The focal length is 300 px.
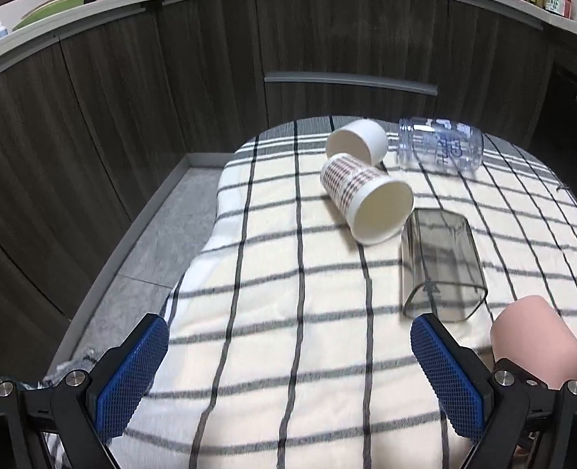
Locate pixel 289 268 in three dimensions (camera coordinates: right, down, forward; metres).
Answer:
(0.001, 0.033, 0.284)

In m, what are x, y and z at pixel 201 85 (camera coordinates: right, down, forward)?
(-0.334, -0.566, 0.991)

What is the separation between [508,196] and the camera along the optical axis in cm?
34.5

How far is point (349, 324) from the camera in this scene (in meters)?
0.24

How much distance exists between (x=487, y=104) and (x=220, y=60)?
964 millimetres

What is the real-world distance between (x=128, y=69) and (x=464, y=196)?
3.255 feet

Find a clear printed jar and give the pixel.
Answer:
[442, 143]

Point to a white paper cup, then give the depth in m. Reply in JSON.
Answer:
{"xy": [357, 139], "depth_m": 0.335}

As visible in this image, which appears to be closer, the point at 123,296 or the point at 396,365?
the point at 396,365

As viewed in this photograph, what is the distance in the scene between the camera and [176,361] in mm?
218

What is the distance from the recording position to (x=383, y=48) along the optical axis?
76.8 cm

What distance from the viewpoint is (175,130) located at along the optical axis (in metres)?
1.12

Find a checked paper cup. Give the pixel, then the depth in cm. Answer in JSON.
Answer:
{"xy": [365, 196], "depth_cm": 25.6}

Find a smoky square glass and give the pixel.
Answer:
(442, 264)

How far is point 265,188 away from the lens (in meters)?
0.37

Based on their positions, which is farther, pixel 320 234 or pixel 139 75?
pixel 139 75

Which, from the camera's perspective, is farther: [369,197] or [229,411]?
[369,197]

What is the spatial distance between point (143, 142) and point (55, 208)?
435 mm

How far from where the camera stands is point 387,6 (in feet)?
2.17

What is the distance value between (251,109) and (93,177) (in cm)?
61.8

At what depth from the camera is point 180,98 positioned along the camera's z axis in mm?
1045

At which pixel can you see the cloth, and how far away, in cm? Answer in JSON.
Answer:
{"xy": [293, 290], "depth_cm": 26.5}
